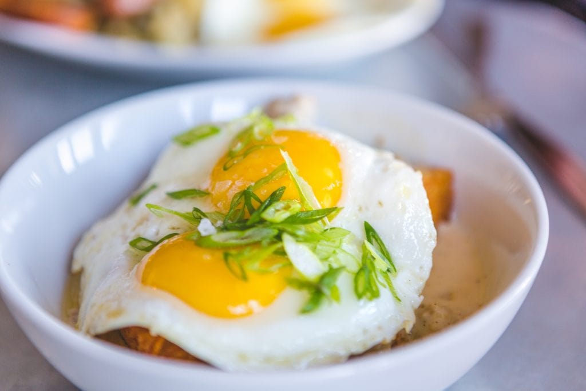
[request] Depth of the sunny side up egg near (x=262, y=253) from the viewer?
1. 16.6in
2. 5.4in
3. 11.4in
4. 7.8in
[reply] 3.
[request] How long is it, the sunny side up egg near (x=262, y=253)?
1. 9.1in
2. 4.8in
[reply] 2.
